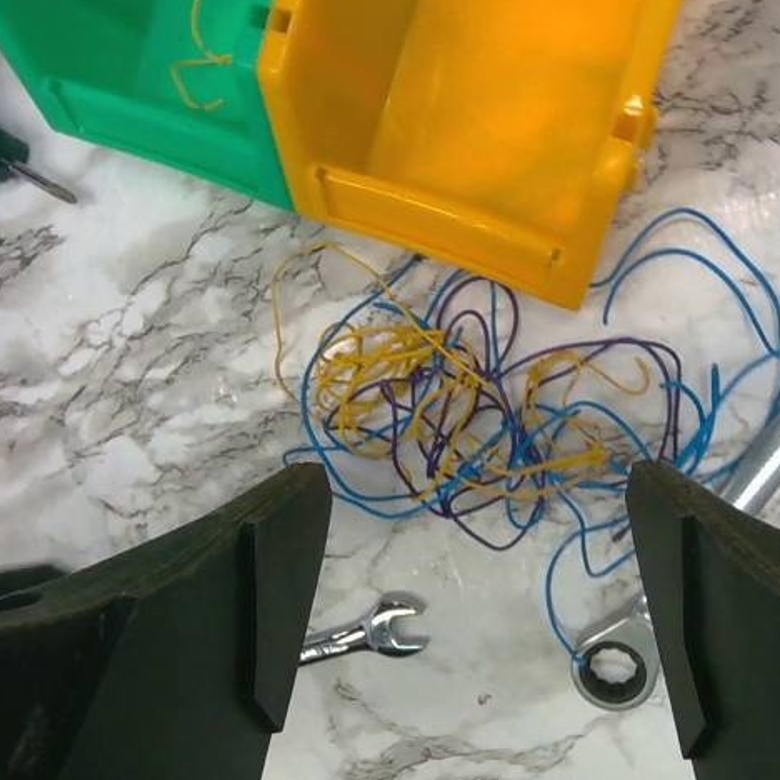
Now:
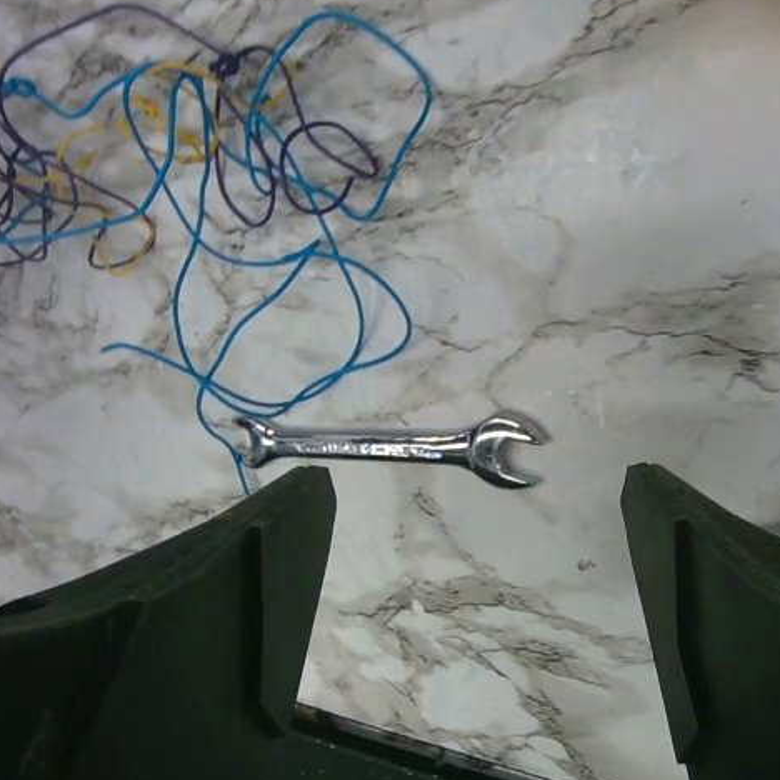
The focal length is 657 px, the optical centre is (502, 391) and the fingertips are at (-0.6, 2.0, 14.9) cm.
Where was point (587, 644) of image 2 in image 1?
[506, 766]
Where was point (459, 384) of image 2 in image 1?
[347, 585]
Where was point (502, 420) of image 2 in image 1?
[387, 603]
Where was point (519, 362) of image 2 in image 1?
[387, 555]
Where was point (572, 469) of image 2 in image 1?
[449, 624]
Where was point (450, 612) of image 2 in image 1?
out of view
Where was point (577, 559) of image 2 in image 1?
[476, 696]
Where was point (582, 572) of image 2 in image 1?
[483, 705]
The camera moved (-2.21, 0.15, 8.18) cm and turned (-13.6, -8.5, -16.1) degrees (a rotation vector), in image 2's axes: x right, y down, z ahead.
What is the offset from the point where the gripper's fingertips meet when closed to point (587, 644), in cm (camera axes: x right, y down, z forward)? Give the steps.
In image 1: (506, 766)
Lens distortion: small
Corrected for the turn = (506, 766) rotated by (13.6, 8.5, 16.1) degrees = (524, 584)
Parallax in x = 524 - 587 = -63 px
Pixels from centre = 524 - 502 = 22 px
Depth = (focal length * move right - pixels from centre * move ahead) / parallax = (657 * (-2.21) - 22 * 8.18) / (-63) = (-1451.97 - 179.96) / (-63) = -1631.93 / (-63) = 25.9 cm
Right of the camera = (x - centre x) * depth / focal length = (587 - 502) * 25.9 / 657 = 3.4 cm
Down from the camera = (y - centre y) * depth / focal length = (644 - 391) * 25.9 / 657 = 10.0 cm
Offset = (right, down, depth) - fingertips = (3.4, 10.0, 25.9) - (-0.6, 2.0, 14.9) = (4.0, 8.0, 11.0) cm
If I closed now, would that point be between the fingertips? no
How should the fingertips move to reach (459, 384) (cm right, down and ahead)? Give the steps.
In image 1: (347, 585)
Lens distortion: small
Corrected for the turn = (347, 585) rotated by (13.6, 8.5, 16.1) degrees = (426, 389)
Parallax in x = 426 - 459 = -33 px
Pixels from centre = 426 - 502 = -76 px
Depth = (focal length * move right - pixels from centre * move ahead) / parallax = (657 * (-2.21) - (-76) * 8.18) / (-33) = (-1451.97 - (-621.68)) / (-33) = -830.29 / (-33) = 25.2 cm
Right of the camera = (x - centre x) * depth / focal length = (459 - 502) * 25.2 / 657 = -1.6 cm
Down from the camera = (y - centre y) * depth / focal length = (384 - 391) * 25.2 / 657 = -0.3 cm
Offset = (right, down, depth) - fingertips = (-1.6, -0.3, 25.2) - (-0.6, 2.0, 14.9) = (-1.0, -2.3, 10.3) cm
If I closed now, would that point be between the fingertips? no
